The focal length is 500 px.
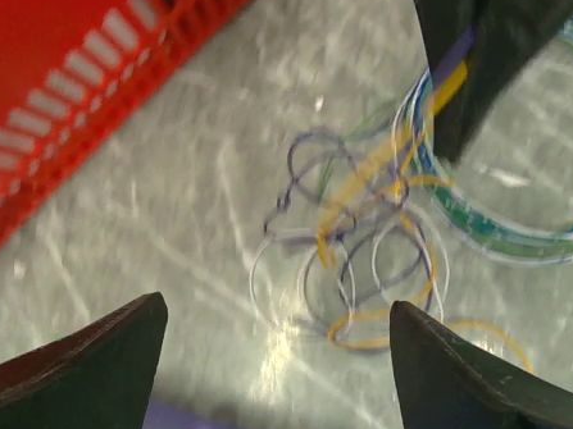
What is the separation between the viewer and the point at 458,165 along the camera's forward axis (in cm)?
34.0

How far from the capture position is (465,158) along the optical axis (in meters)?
0.34

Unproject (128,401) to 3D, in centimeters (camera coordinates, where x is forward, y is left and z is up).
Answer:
(12.0, 3.9, -4.6)

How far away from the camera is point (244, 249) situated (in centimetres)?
35.7

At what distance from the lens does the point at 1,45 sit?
0.23 meters

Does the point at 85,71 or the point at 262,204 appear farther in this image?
the point at 262,204

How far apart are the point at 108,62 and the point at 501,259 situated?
0.905ft

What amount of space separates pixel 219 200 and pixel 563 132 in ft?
0.78

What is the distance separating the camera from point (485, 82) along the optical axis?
6.51 inches

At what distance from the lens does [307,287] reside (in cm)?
34.6

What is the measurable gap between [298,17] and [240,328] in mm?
226

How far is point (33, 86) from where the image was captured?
10.58 inches

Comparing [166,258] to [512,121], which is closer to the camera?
[512,121]

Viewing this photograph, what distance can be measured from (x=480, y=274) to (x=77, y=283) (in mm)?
289

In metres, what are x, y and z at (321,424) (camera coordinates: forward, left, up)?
(0.334, -0.024, -0.144)

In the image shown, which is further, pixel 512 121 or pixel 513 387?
pixel 512 121

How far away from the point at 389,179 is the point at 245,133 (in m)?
0.11

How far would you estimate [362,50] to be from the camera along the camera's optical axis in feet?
1.18

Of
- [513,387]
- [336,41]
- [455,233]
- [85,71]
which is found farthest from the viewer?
[336,41]

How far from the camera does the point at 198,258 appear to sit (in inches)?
14.22

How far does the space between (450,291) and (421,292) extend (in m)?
0.02

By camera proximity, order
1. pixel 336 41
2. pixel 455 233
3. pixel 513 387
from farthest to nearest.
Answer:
pixel 336 41
pixel 455 233
pixel 513 387

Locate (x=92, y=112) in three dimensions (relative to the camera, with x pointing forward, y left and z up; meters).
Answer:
(0.331, 0.125, 0.066)
